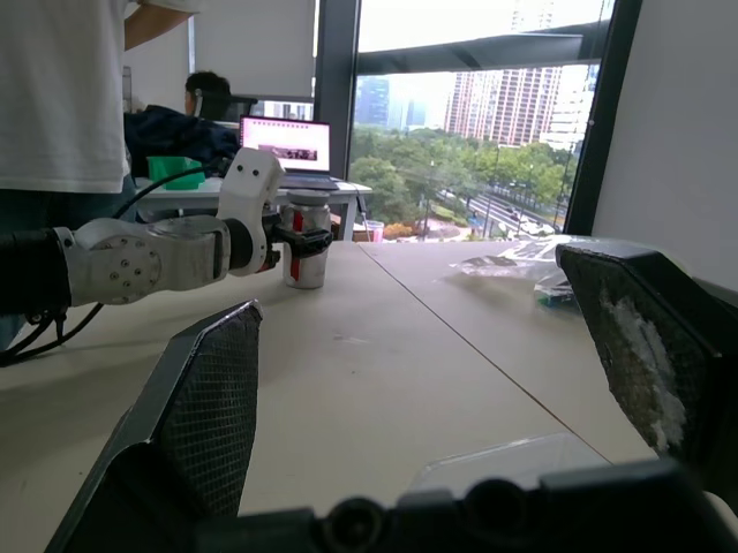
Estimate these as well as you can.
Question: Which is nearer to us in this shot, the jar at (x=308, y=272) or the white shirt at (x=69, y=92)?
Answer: the jar

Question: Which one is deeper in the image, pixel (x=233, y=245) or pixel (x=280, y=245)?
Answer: pixel (x=280, y=245)

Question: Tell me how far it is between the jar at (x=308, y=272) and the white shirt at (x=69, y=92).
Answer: 24.0 inches

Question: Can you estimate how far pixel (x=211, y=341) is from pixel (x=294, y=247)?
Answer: 17.1 inches

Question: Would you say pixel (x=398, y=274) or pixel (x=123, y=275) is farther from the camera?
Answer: pixel (x=398, y=274)

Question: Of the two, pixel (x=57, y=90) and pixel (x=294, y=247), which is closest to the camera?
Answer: pixel (x=294, y=247)

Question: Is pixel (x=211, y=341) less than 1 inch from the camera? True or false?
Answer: false

